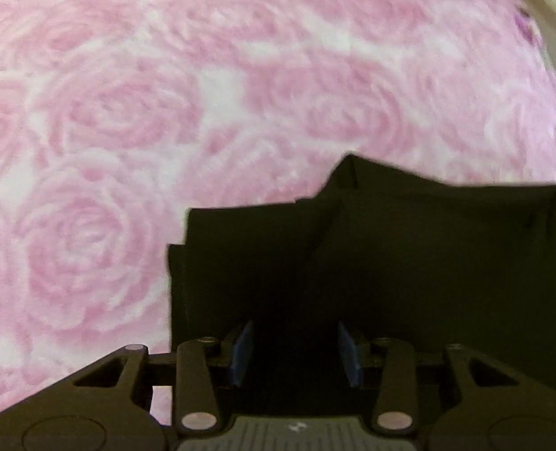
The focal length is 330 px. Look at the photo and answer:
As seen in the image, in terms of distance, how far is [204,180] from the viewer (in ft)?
0.66

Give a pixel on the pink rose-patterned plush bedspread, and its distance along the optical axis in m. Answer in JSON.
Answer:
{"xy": [170, 117], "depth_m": 0.206}

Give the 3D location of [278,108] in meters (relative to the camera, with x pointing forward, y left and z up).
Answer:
(0.218, 0.001, 0.080)

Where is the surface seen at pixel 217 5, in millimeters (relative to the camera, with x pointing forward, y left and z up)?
(236, 54, 188)

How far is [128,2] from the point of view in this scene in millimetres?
226

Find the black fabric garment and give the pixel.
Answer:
[438,273]

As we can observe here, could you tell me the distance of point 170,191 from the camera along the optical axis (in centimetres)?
19.5

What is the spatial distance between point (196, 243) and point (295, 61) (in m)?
0.16

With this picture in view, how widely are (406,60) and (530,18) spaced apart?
35.6cm

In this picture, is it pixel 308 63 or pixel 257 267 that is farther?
pixel 308 63

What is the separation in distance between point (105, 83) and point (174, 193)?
10.8 centimetres

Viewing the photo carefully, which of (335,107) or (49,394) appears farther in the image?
(335,107)

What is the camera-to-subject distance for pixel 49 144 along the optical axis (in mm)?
188

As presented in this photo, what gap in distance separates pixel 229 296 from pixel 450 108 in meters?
0.23

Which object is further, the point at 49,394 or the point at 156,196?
the point at 156,196

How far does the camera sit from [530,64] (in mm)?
295

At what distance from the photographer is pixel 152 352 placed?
171 mm

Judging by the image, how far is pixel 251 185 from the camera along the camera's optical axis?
20.3 cm

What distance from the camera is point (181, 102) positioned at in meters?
0.21
